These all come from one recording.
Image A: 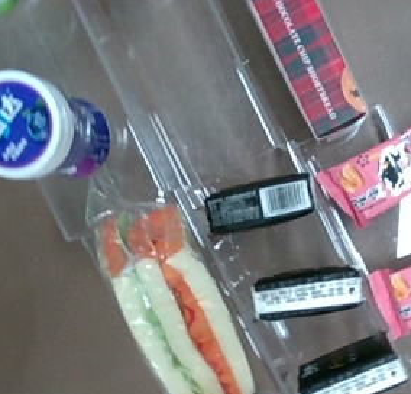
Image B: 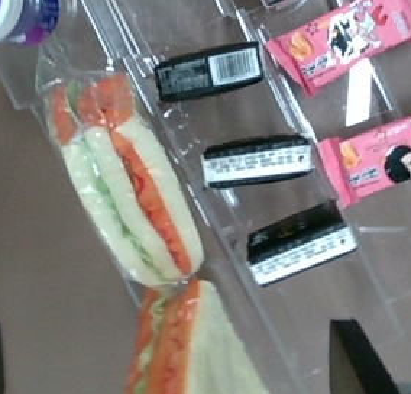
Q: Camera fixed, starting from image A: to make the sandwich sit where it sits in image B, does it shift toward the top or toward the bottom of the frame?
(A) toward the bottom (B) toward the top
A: (B) toward the top
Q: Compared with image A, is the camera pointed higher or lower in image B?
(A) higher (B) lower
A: (B) lower
